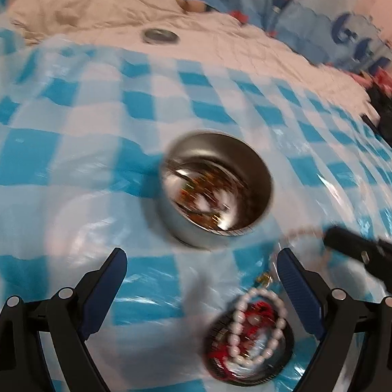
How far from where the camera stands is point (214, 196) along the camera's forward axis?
20.0cm

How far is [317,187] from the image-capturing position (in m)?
0.245

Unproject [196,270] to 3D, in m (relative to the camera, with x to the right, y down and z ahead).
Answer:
(0.000, 0.063, 0.169)

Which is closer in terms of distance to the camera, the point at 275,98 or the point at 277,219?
the point at 277,219

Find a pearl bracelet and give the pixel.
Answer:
(256, 329)

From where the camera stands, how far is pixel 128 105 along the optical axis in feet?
0.755

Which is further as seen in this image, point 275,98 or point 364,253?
point 275,98

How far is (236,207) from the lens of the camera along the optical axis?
0.644ft

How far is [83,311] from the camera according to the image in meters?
0.063

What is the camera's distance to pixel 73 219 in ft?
0.478

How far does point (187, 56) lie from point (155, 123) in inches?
11.19

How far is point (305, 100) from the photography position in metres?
0.430

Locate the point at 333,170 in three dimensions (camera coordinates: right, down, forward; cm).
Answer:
(23.5, -4.4, 30.0)

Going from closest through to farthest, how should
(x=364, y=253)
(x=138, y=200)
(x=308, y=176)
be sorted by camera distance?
1. (x=364, y=253)
2. (x=138, y=200)
3. (x=308, y=176)

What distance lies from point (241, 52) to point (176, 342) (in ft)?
2.282

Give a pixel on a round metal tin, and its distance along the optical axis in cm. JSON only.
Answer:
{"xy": [215, 190], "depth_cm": 20.2}

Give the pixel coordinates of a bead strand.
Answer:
(300,233)

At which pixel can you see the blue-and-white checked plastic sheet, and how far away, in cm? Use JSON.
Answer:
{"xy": [65, 163], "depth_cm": 14.2}

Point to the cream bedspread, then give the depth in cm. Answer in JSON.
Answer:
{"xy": [235, 51], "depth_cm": 51.5}

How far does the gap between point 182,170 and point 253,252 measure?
104mm

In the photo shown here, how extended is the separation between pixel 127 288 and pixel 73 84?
9.31 inches

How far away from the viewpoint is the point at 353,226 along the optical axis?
0.237 metres
